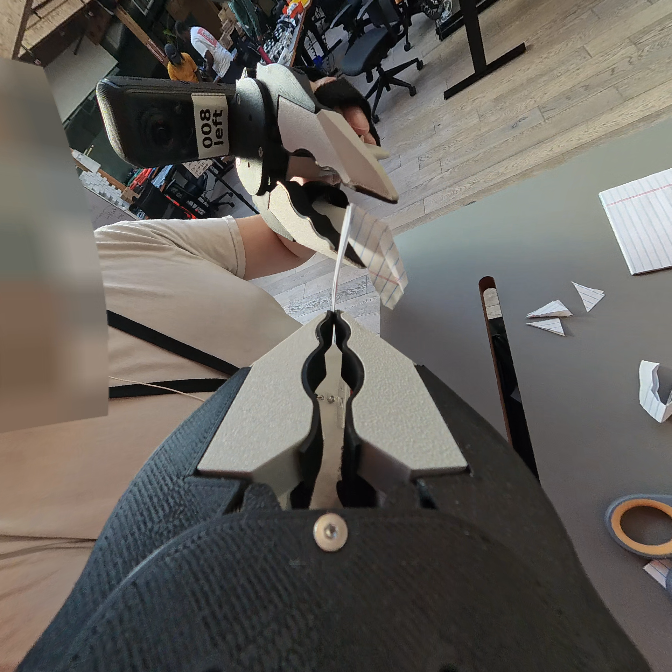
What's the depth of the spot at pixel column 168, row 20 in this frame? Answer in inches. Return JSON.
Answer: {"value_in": 197}
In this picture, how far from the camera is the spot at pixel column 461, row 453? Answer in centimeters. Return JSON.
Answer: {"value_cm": 7}
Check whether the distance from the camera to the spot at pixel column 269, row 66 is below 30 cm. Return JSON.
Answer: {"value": true}
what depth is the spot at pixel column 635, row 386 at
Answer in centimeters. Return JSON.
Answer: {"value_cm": 27}
